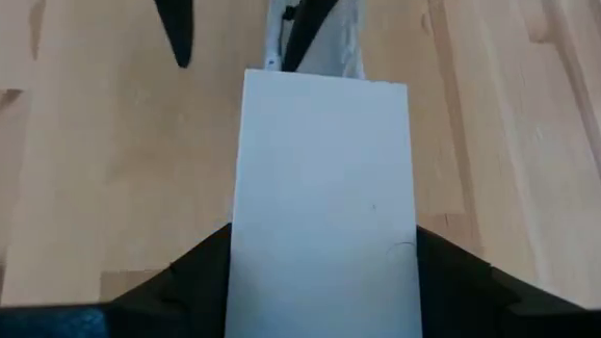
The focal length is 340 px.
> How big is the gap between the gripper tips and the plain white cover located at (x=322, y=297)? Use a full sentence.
From the end effector fingertips to the plain white cover it is 29 mm.
